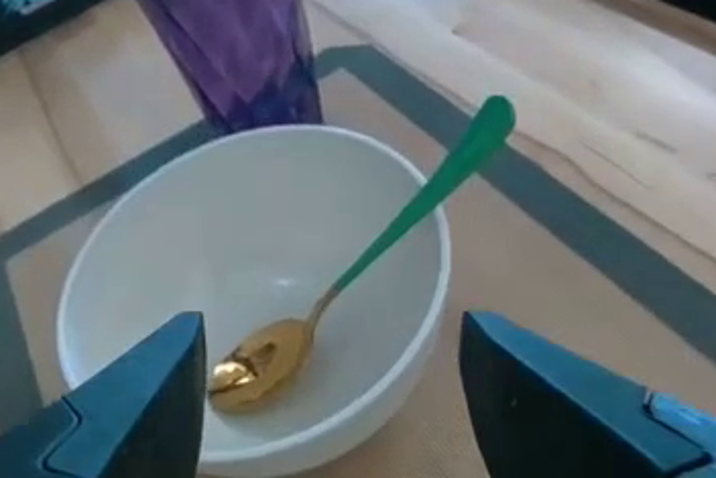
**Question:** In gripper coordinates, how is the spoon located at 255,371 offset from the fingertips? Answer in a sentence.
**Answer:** The hand-frame displacement from the fingertips to the spoon located at 255,371 is 2.3 cm left, 9.4 cm down and 13.8 cm forward.

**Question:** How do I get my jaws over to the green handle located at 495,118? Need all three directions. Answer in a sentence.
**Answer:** Relative to the gripper's fingertips, the green handle located at 495,118 is positioned 5.8 cm right, 1.4 cm up and 12.0 cm forward.

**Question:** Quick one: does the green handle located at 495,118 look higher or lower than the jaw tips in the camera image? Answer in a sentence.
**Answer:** The green handle located at 495,118 is higher in the camera image.

